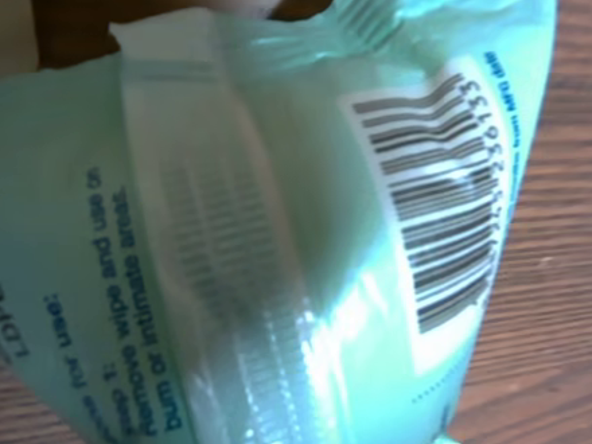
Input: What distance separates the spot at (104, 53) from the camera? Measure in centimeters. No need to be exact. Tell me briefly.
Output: Somewhere near 6 centimeters.
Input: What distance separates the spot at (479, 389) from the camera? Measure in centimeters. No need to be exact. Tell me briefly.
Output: Somewhere near 14 centimeters.
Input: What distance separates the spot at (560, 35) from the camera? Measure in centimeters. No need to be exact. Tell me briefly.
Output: Somewhere near 9 centimeters.
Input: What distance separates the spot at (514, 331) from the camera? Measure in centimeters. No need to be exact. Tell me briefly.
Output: Somewhere near 13 centimeters.
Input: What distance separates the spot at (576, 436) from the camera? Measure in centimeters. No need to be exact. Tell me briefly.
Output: Somewhere near 18 centimeters.
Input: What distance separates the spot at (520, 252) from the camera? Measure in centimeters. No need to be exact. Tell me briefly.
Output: Somewhere near 11 centimeters.
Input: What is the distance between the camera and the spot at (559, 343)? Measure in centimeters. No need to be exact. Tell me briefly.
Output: Maybe 14 centimeters.
